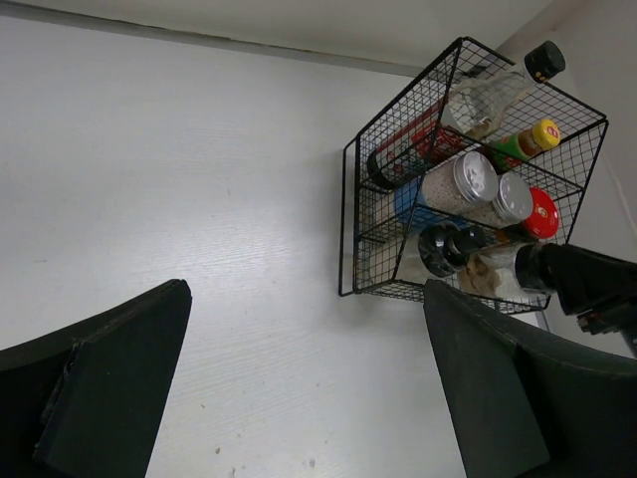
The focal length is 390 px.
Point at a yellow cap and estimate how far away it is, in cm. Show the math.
Location: (547, 136)
Edge pixels: (540, 121), (553, 147)
Size in pixels = √((553 − 540)² + (147 − 121)²) = 29 px
Real size ≈ 3.1 cm
Depth = focal length × real size / size in pixels = 390 × 3.1 / 29 = 41.7 cm
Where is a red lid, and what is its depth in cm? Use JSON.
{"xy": [542, 223], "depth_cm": 45.2}
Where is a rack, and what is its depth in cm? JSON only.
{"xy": [575, 153], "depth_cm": 69.0}
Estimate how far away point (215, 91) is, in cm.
50.4
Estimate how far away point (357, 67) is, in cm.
64.0
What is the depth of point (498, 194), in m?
0.418
